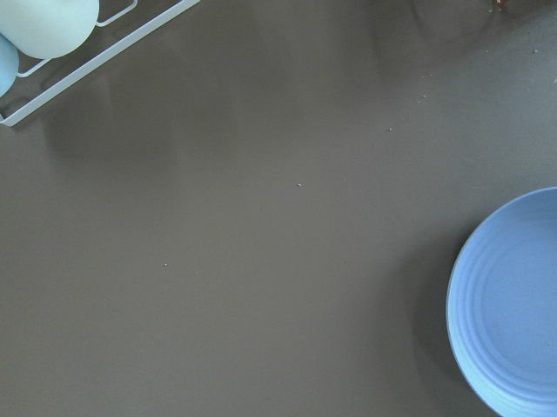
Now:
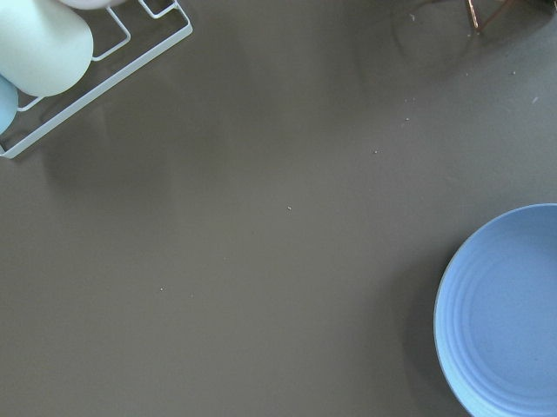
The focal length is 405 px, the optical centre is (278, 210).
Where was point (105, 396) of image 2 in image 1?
[106, 374]
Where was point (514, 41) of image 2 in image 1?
[537, 17]
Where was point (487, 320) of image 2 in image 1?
[500, 304]
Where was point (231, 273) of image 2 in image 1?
[238, 251]
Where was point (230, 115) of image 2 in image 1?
[240, 86]
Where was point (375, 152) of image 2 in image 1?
[390, 129]
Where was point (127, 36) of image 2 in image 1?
[133, 2]
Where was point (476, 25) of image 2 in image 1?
[498, 1]
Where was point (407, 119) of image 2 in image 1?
[424, 96]
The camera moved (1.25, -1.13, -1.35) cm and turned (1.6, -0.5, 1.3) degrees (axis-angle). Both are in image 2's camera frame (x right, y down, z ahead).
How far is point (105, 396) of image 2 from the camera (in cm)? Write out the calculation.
Match in image 1: (106, 374)
Lens distortion: small
Without the rotation = (106, 374) rotated by (-1.6, 0.5, -1.3) degrees = (112, 391)
Shift in x = 112 − 105 = 7 px, too small to triangulate
Depth ≈ 38.9 cm
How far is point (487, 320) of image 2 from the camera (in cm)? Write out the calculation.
Match in image 1: (500, 304)
Lens distortion: small
Without the rotation = (500, 304) rotated by (-1.6, 0.5, -1.3) degrees = (508, 311)
Shift in x = 508 − 487 = 21 px
Pixels from centre = 508 − 278 = 230 px
Depth = (focal length × move right − pixels from centre × move ahead) / shift = (405 × 1.25 − 230 × (-1.35)) / 21 = (506.25 − (-310.5)) / 21 = 816.75 / 21 = 38.9 cm
